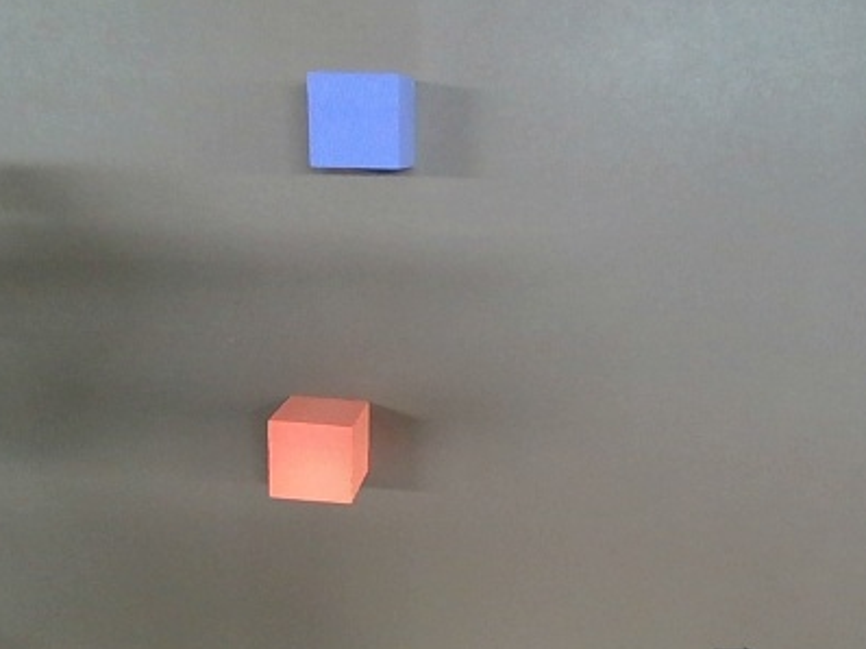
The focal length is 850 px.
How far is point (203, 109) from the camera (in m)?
0.608
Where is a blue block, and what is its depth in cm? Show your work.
Position in the image: (357, 112)
Endpoints: (310, 121), (414, 121)
Size in the image = 414 - 310 = 104 px
True size ~ 6.8 cm
Distance from the camera = focal length * true size / size in the image = 850 * 6.8 / 104 = 55.6 cm
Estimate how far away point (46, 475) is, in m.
0.693
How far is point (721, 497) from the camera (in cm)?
66.6
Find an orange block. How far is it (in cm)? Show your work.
Position in the image: (320, 434)
Endpoints: (318, 397), (318, 499)
Size in the image = 499 - 397 = 102 px
True size ~ 7.9 cm
Distance from the camera = focal length * true size / size in the image = 850 * 7.9 / 102 = 65.8 cm
